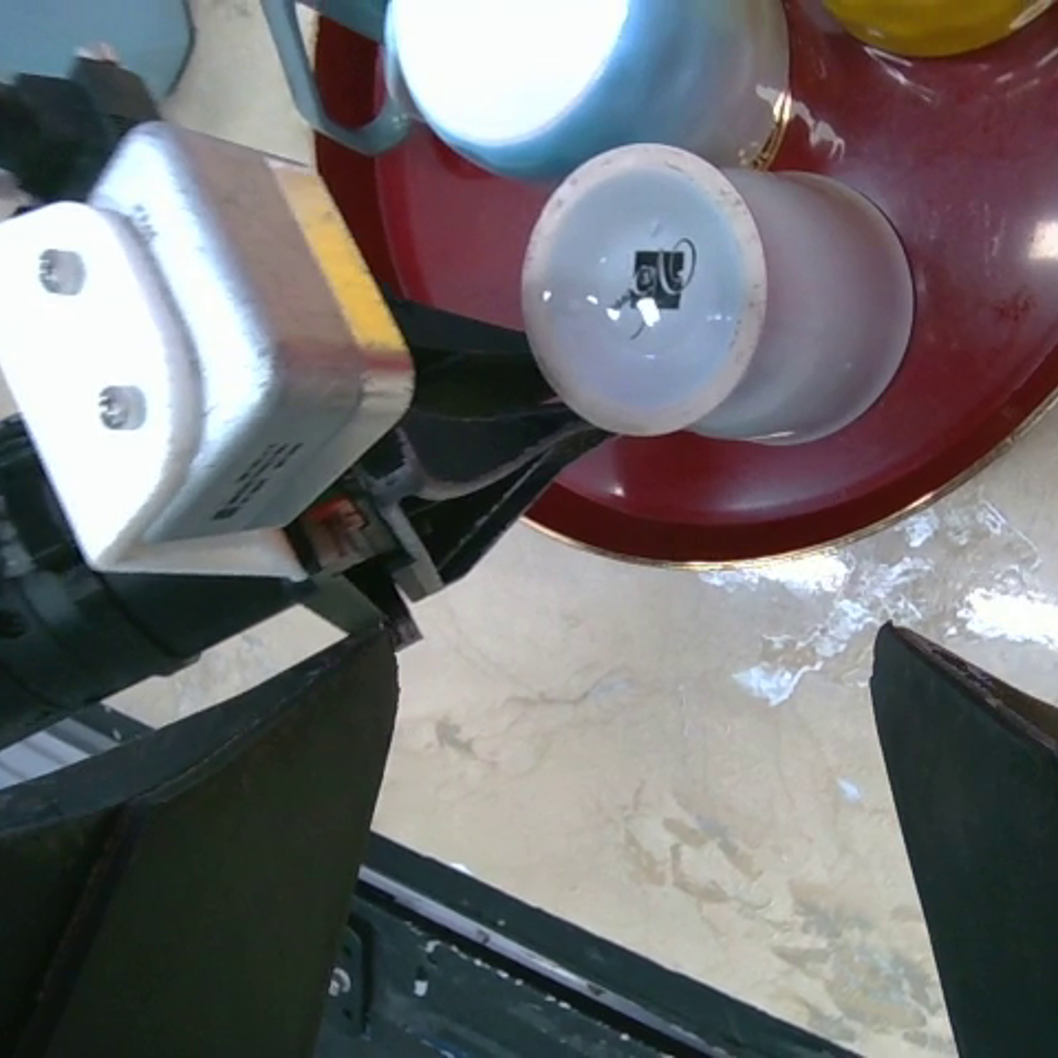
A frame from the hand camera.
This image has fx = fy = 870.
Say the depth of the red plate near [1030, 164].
Estimated at 24.3 cm.
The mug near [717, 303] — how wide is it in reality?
I'd estimate 6.3 cm.
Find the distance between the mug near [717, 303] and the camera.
About 19.2 cm.
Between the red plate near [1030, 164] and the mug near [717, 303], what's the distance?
Estimated: 11.9 cm.
